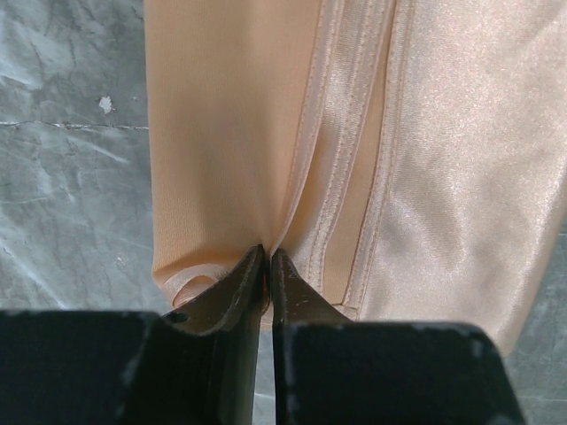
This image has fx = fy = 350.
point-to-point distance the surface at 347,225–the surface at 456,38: 3 inches
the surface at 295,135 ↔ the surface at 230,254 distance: 2 inches
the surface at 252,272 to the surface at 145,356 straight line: 3 inches
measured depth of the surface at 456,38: 5 inches
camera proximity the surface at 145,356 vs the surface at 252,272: The surface at 145,356
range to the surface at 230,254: 6 inches
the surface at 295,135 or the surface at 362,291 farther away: The surface at 362,291
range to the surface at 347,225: 6 inches
